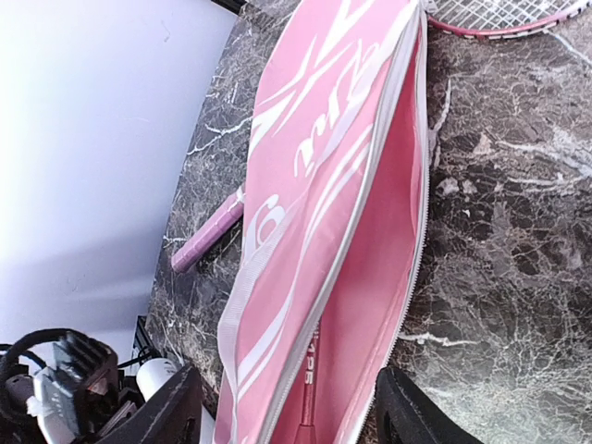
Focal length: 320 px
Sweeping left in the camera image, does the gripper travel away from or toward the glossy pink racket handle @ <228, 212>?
Toward
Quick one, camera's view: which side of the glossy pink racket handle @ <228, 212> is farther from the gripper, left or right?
Left
